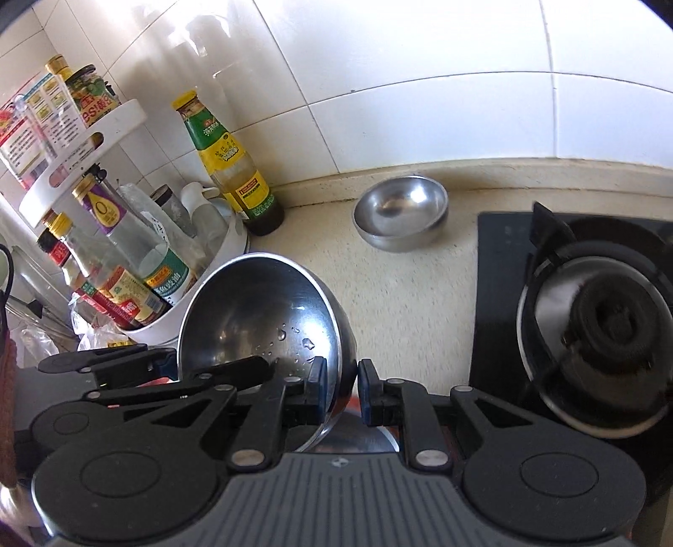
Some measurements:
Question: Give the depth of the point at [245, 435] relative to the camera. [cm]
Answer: The depth is 6.3cm.

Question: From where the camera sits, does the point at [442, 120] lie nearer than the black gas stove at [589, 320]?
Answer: no

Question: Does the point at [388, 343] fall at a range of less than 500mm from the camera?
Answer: yes

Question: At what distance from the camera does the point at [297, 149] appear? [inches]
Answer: It's roughly 17.4in from the lens.

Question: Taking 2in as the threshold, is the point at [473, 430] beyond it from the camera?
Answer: yes

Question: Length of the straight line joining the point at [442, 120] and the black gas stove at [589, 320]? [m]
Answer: ~0.288m

